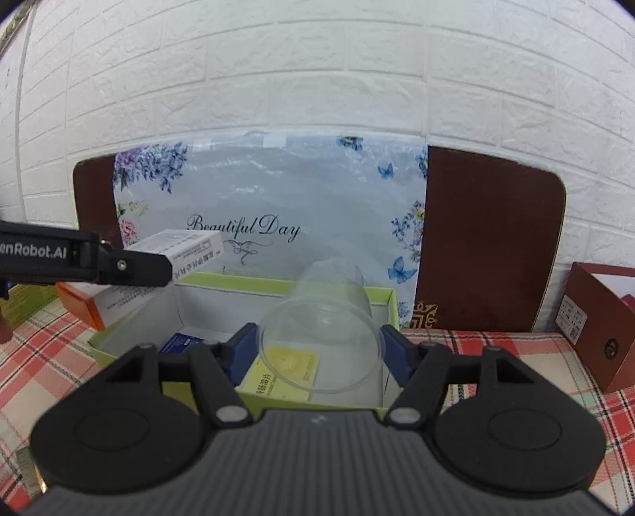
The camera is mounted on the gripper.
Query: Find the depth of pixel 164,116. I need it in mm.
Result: 374 mm, roughly.
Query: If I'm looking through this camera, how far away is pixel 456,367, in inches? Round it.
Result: About 3 in from the camera.
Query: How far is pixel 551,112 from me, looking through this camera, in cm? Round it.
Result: It's about 27 cm away.
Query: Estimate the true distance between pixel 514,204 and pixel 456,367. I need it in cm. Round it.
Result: Best guess: 32 cm.
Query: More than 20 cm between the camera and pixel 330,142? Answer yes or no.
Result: Yes.
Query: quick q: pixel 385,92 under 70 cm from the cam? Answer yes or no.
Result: Yes.
